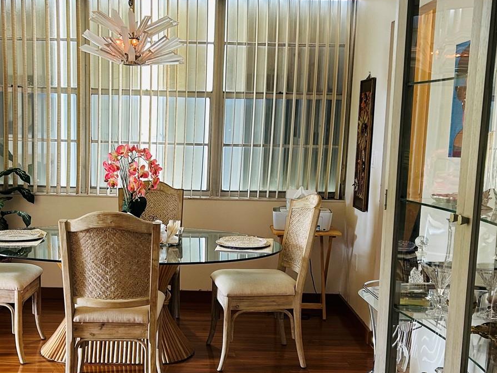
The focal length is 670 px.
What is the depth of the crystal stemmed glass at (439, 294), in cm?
223.8
